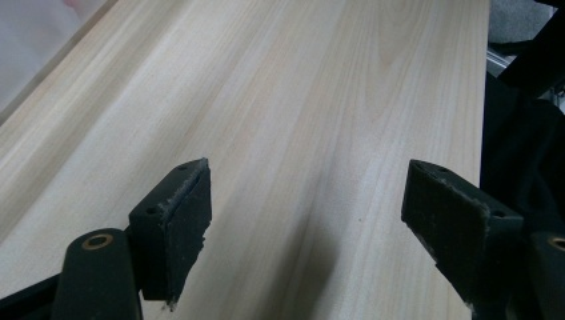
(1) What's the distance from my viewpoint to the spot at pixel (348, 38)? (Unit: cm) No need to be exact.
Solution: Roughly 18 cm.
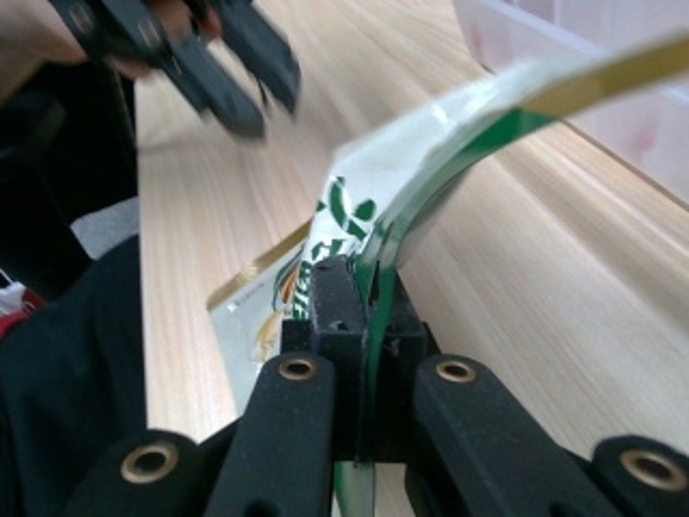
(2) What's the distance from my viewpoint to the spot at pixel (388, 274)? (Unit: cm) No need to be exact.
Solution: Roughly 10 cm.
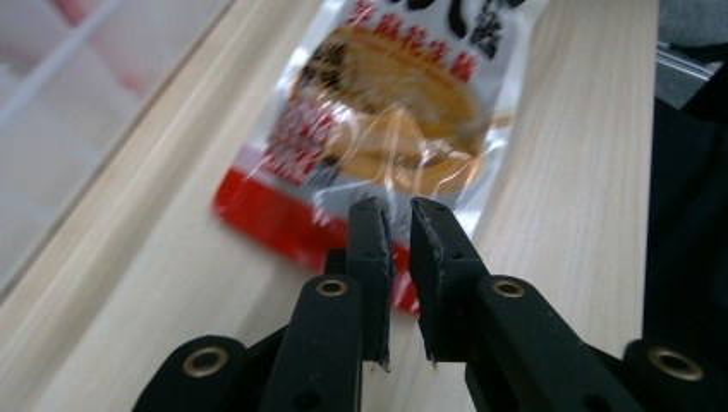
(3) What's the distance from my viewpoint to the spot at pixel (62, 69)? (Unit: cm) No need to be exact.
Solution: Roughly 11 cm.
